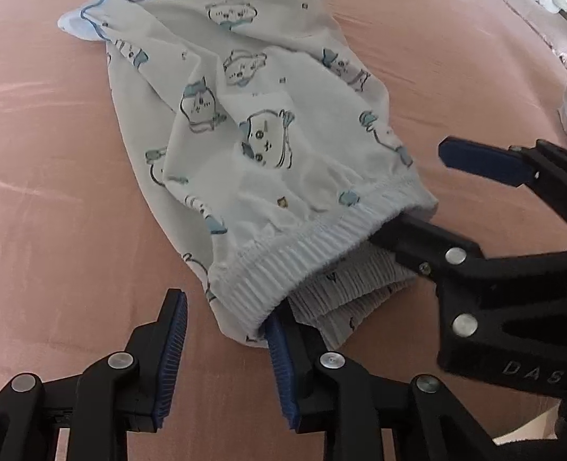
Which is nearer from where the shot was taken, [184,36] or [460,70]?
[184,36]

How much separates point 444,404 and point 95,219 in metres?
0.177

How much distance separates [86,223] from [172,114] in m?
0.079

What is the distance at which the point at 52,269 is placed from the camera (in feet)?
0.465

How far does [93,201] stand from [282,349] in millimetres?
136

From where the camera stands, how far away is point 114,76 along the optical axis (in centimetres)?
17.6

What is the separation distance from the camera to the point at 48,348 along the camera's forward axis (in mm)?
124

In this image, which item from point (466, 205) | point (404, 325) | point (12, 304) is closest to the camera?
point (12, 304)

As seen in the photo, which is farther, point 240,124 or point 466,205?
point 466,205

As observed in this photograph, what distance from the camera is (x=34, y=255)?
142 mm

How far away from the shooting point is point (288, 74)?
0.585 feet

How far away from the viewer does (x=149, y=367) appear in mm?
76

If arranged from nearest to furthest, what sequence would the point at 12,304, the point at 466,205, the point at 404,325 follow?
1. the point at 12,304
2. the point at 404,325
3. the point at 466,205

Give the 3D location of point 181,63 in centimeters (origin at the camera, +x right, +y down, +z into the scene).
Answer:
(-5.8, -10.0, 17.1)

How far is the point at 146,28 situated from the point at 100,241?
147 millimetres

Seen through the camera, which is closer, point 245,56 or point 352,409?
point 352,409

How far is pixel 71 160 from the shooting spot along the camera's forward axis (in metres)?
0.168

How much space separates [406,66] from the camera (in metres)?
0.286

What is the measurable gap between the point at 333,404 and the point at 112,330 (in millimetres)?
113

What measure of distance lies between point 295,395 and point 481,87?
38.6 centimetres

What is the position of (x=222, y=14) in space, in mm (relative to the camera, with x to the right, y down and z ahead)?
(-37, -154, 194)

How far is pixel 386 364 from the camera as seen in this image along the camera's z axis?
6.40 inches

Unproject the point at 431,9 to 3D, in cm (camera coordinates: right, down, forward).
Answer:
(24.6, -32.6, 38.2)
